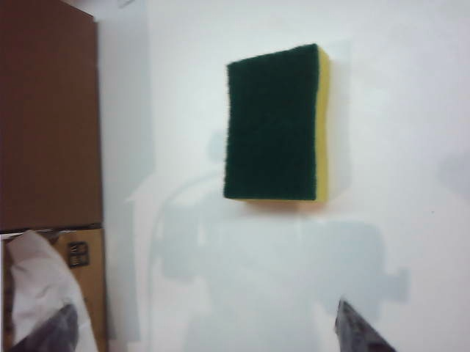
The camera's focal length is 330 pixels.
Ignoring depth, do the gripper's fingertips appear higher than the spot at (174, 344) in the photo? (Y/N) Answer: Y
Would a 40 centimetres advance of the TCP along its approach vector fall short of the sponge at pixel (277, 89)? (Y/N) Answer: N
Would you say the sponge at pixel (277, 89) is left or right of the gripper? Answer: right
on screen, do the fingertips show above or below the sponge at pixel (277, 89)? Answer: below
